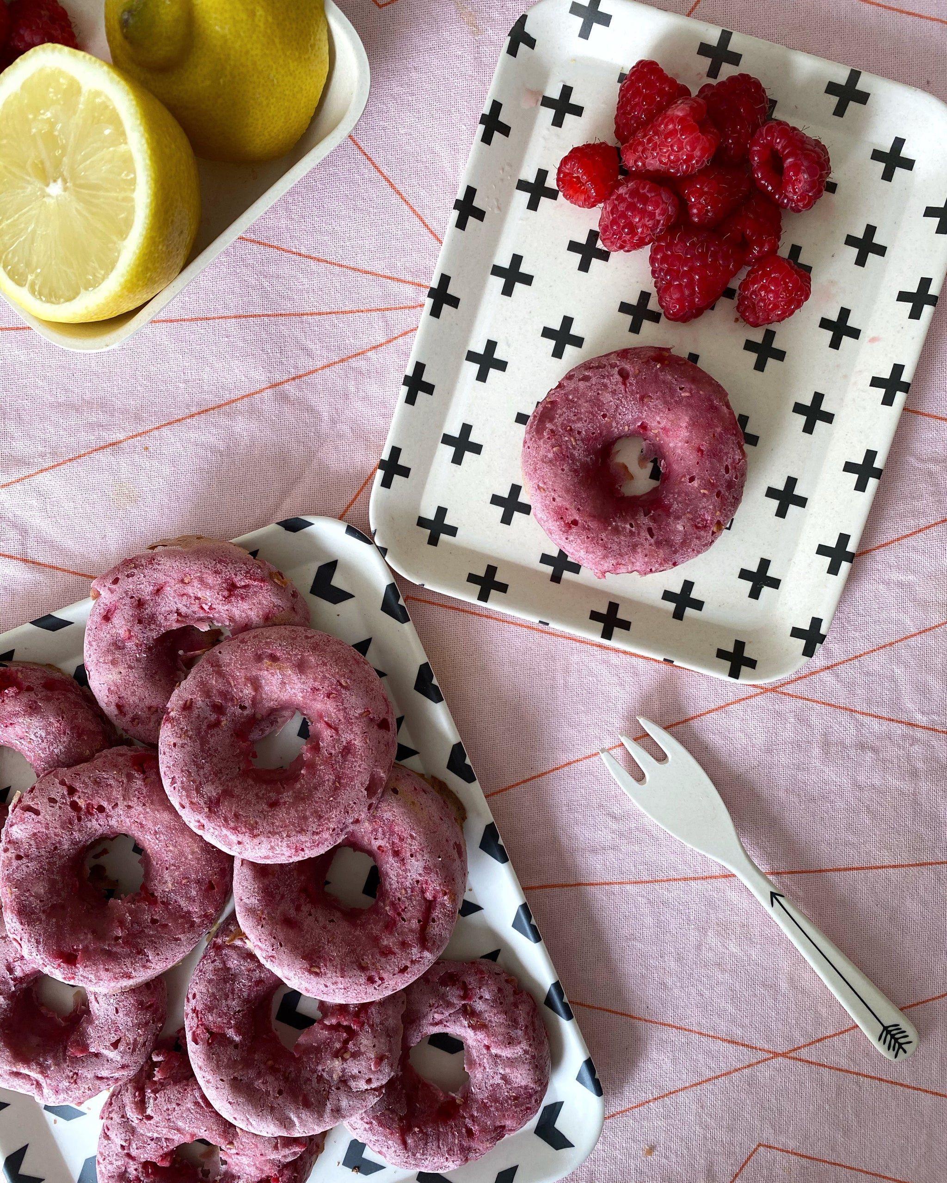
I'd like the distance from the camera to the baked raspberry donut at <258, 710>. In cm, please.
34.0cm
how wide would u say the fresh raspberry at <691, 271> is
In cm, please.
2.5cm
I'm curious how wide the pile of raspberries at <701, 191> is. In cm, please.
8.3cm
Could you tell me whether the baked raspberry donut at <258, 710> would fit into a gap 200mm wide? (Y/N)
Y
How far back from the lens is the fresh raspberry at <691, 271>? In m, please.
0.340m
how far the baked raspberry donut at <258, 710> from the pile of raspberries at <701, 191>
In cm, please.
20.2cm
